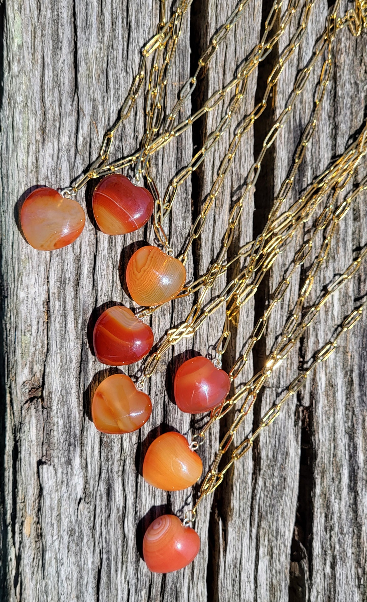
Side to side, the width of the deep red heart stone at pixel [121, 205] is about 2.0 cm.
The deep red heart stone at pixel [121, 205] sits 14.8 cm from the camera.
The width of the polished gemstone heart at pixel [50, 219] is 1.9 cm.
